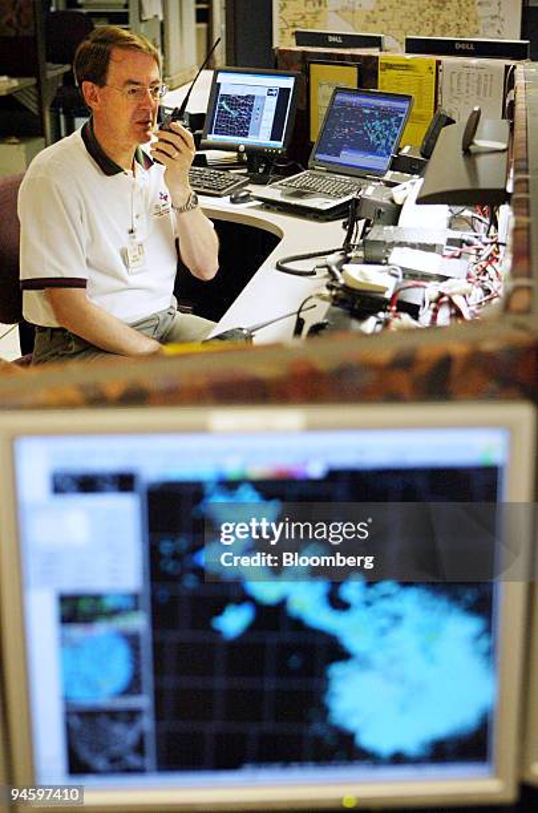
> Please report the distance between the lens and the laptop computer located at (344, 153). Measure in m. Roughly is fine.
4.35 m
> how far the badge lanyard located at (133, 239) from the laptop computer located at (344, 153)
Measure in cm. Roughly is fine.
93 cm
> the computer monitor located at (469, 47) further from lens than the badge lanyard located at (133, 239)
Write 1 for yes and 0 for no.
1
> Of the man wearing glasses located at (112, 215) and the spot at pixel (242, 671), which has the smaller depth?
The spot at pixel (242, 671)
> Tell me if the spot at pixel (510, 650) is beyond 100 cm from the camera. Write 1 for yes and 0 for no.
1
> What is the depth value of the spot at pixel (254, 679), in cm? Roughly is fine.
225 cm
